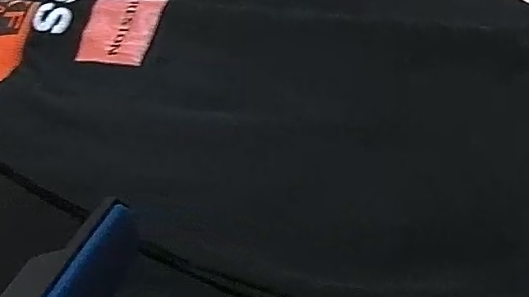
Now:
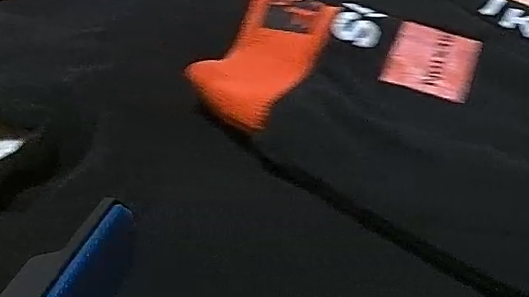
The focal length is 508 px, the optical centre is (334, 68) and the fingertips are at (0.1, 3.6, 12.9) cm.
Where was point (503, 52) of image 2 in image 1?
[192, 3]
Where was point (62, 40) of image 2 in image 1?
out of view
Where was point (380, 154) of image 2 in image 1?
[47, 133]
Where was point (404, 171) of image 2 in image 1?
[65, 145]
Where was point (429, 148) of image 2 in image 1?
[98, 119]
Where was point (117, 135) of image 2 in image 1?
out of view
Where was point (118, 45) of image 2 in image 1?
out of view
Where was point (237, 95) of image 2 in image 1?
out of view
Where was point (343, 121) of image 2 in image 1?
[30, 108]
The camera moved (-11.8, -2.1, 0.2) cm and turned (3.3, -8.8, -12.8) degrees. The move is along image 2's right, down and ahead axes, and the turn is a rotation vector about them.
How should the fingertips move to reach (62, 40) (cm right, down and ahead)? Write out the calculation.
In image 1: out of view, so can't triangulate
Estimated depth: about 28.0 cm
Right of the camera: about -16.7 cm
Down from the camera: about -1.7 cm
From the fingertips = (right, down, depth) - fingertips = (-16.7, -1.7, 28.0) - (0.1, 3.6, 12.9) = (-16.8, -5.3, 15.1) cm
Between the fingers? no
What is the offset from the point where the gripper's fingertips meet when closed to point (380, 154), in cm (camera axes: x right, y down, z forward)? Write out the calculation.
In image 1: (47, 133)
Lens distortion: too large to triangulate
Estimated depth: about 20.9 cm
Right of the camera = (x - centre x) * depth / focal length = (380 - 334) * 20.9 / 508 = 1.9 cm
Down from the camera = (y - centre y) * depth / focal length = (154 - 68) * 20.9 / 508 = 3.5 cm
From the fingertips = (right, down, depth) - fingertips = (1.9, 3.5, 20.9) - (0.1, 3.6, 12.9) = (1.8, -0.1, 8.0) cm
Between the fingers? no
